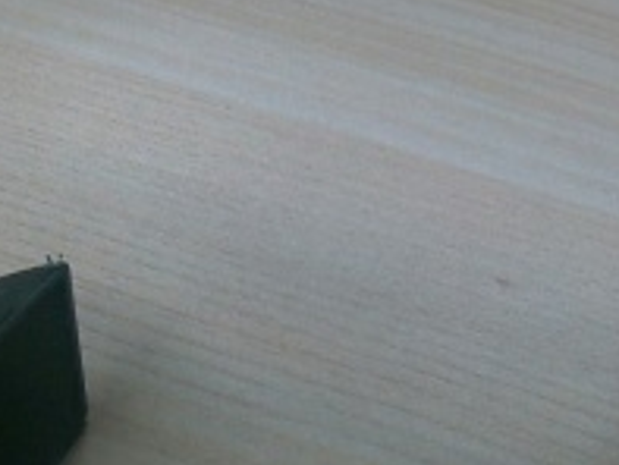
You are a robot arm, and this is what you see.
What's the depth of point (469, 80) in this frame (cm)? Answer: 12.6 cm
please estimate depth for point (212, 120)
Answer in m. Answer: 0.124 m
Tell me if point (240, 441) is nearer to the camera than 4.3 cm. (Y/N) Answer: N
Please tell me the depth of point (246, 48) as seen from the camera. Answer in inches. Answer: 5.2 in
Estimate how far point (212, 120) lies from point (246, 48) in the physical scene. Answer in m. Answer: 0.018 m
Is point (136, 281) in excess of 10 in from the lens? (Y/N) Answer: N
